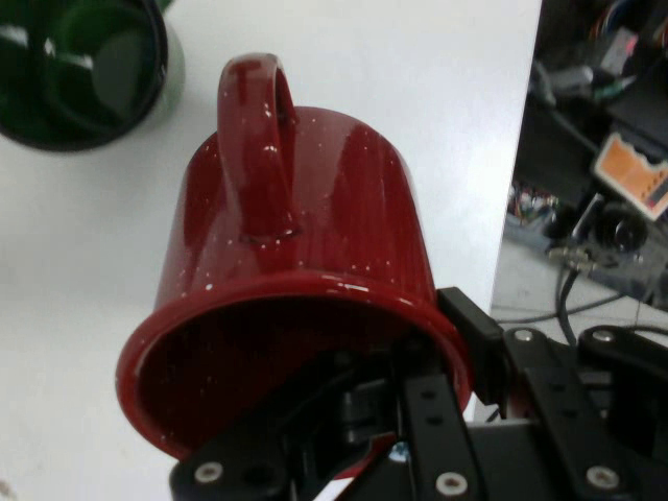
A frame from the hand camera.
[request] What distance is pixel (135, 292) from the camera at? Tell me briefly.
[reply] The camera sees pixel (135, 292) at a depth of 0.355 m.
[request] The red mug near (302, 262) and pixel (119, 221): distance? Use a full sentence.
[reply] From the red mug near (302, 262) to pixel (119, 221) it is 0.237 m.
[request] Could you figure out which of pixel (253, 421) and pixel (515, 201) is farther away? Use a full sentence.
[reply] Of pixel (253, 421) and pixel (515, 201), the more remote from the camera is pixel (515, 201).
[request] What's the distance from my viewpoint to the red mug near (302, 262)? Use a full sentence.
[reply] In camera coordinates, the red mug near (302, 262) has a depth of 0.140 m.
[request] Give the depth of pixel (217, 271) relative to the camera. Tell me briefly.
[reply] The scene depth at pixel (217, 271) is 0.142 m.
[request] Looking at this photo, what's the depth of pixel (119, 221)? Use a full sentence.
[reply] From the viewpoint of this photo, pixel (119, 221) is 0.348 m away.
